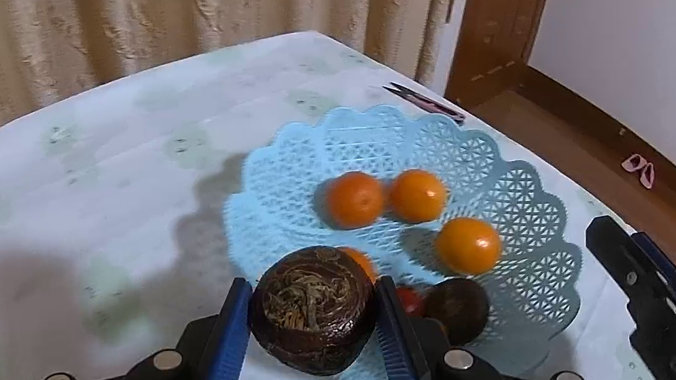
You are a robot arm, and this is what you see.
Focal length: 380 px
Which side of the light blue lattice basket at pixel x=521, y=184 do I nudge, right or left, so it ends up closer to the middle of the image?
Right
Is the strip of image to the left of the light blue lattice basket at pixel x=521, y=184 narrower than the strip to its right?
No
